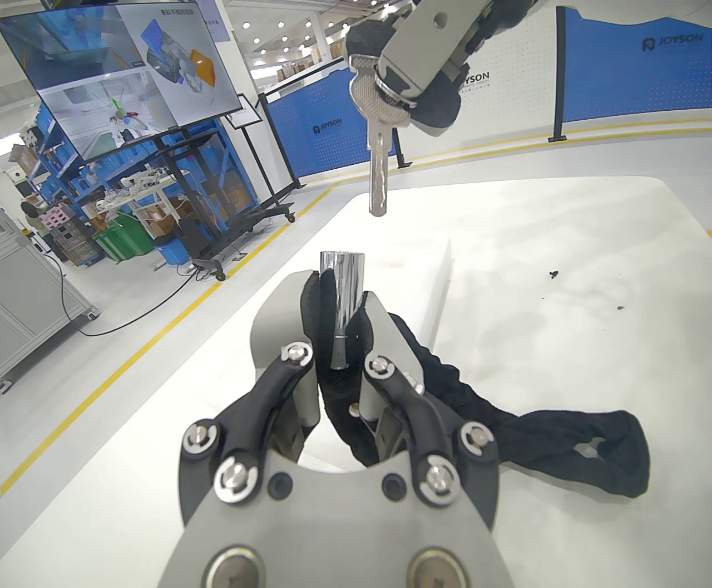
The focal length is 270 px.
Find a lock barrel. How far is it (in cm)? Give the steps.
Location: (343, 268)
Endpoints: (338, 368), (342, 251)
Span in the image = sqrt((342 - 338)^2 + (368 - 251)^2) = 117 px
Physical span: about 5.0 cm
Depth = focal length * physical span / span in the image = 270 * 5.0 / 117 = 11.5 cm
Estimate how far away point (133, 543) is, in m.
0.200
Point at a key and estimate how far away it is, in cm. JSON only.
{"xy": [378, 167], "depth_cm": 11.0}
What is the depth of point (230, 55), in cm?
279.5
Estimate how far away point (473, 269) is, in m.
0.355
